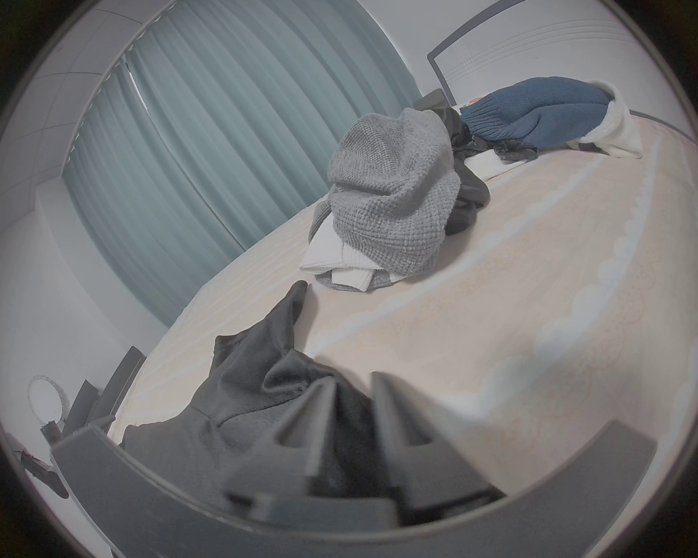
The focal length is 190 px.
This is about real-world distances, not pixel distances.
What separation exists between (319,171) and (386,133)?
3.833ft

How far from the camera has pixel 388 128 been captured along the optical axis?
0.155 m

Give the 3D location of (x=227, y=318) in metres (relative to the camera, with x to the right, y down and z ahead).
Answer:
(-0.208, 0.069, 0.288)

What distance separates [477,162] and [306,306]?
27.4cm

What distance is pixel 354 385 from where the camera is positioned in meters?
0.092

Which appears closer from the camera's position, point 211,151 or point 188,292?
point 211,151

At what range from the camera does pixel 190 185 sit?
1046 mm

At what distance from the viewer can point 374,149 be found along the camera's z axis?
155mm

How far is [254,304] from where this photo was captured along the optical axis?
0.859ft

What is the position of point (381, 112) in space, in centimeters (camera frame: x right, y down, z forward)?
(22.9, -114.4, 102.1)

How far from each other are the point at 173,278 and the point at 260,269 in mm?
1755

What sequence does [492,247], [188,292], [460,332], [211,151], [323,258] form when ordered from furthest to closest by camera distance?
1. [188,292]
2. [211,151]
3. [323,258]
4. [492,247]
5. [460,332]

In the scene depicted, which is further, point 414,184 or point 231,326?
point 231,326

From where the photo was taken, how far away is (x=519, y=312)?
71mm

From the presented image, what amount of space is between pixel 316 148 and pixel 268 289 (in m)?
1.171

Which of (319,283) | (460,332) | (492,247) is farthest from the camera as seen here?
(319,283)

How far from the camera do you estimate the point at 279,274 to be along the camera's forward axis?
302 millimetres

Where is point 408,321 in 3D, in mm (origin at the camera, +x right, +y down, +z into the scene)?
(35, 25, 107)

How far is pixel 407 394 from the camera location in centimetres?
7.5

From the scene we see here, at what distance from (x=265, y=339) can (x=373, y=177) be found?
0.484 feet

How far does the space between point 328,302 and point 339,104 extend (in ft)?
4.489

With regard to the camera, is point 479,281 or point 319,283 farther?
point 319,283

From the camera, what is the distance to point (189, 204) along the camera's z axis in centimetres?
111.0
